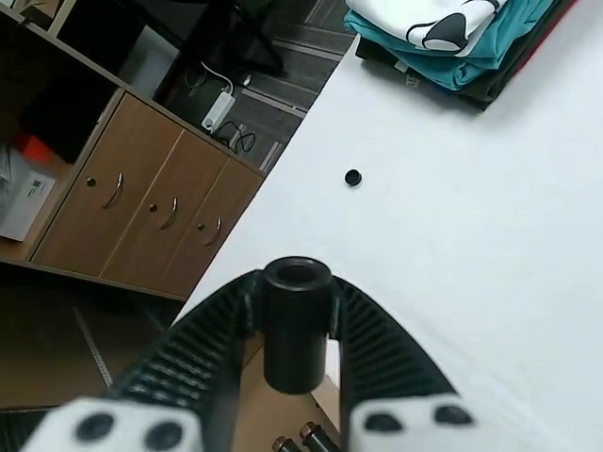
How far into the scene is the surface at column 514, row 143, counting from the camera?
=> Approx. 33.6 centimetres.
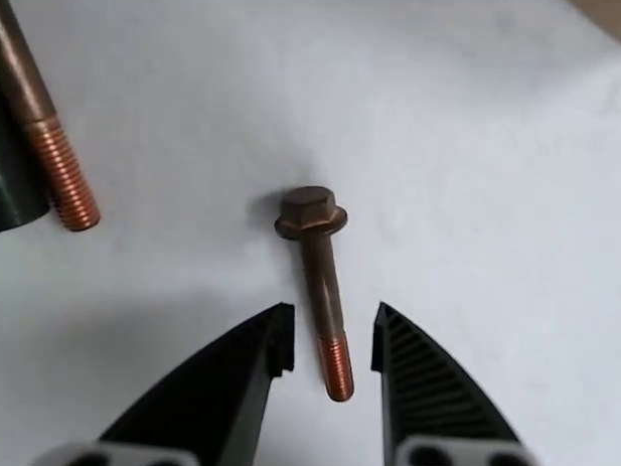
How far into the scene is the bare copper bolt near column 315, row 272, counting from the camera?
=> Approx. 14.7 centimetres.
